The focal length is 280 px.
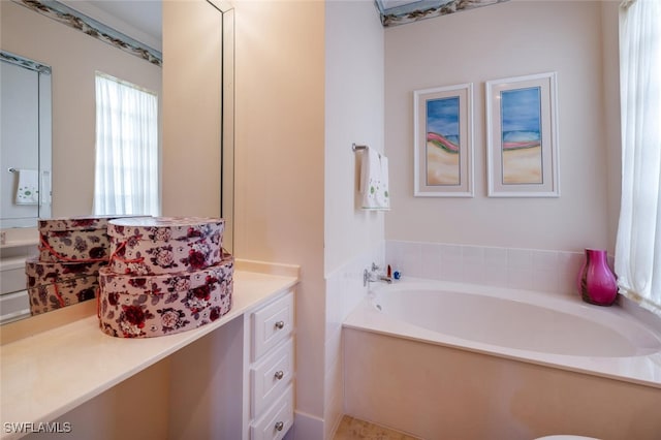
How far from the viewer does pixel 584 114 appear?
1.87 m

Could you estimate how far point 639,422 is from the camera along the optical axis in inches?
42.1

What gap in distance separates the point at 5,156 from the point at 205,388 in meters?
0.97

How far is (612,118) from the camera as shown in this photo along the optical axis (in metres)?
1.73

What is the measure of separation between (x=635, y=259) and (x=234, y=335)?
75.6 inches

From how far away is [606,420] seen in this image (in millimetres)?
1104

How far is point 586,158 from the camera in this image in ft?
6.12

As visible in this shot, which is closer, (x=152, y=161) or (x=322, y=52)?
(x=152, y=161)

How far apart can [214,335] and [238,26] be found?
1450mm

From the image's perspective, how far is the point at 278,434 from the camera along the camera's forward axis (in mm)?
1203

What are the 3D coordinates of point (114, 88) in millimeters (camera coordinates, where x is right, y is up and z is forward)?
(-685, 417, 897)

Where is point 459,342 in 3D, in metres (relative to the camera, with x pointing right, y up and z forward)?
(0.61, -0.58, 1.34)

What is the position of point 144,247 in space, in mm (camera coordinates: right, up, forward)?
(-517, -76, 786)

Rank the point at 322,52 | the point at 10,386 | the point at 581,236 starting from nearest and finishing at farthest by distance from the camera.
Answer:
the point at 10,386 < the point at 322,52 < the point at 581,236

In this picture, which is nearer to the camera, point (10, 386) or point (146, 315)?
point (10, 386)

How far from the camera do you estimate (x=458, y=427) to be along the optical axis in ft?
4.33

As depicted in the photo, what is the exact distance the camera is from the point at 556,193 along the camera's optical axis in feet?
6.32

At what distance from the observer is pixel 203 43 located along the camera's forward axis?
4.46 ft

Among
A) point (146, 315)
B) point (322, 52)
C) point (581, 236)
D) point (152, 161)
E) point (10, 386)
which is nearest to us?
point (10, 386)

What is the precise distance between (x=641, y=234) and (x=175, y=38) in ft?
7.54

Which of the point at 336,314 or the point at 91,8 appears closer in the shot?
the point at 91,8

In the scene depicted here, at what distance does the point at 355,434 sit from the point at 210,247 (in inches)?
48.6

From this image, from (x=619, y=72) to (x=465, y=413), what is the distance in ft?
6.72
